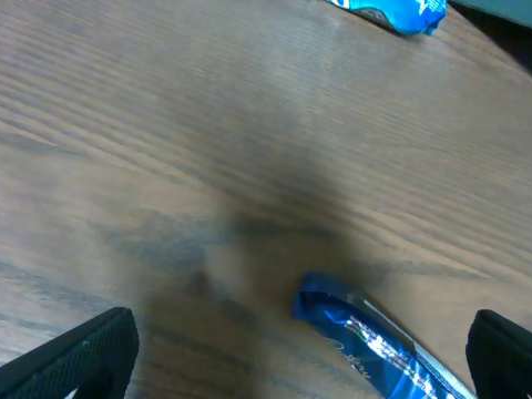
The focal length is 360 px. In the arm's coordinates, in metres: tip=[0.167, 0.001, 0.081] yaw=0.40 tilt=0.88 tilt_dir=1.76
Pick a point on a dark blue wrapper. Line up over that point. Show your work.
Dark blue wrapper: pixel (387, 355)
Going straight down, the gripper lands at: (250, 339)
Error right in the image ~ 0.067 m
Error up in the image ~ -0.008 m
Image right, in the arm's axes = (cos(yaw), sin(yaw)) = (cos(0.40), sin(0.40)) = (0.921, 0.389)
Image up, in the arm's axes = (-sin(yaw), cos(yaw)) = (-0.389, 0.921)
Move = error right * image right + error up * image up = 0.067 * (0.921, 0.389) + (-0.008) * (-0.389, 0.921) = (0.065, 0.019) m
New position = tip + move = (0.167, 0.001) + (0.065, 0.019) = (0.232, 0.020) m
Length of the move = sqrt(0.065**2 + 0.019**2) = 0.068 m
Lined up before the move (within 0.02 m)? 0.068 >= 0.02, so no
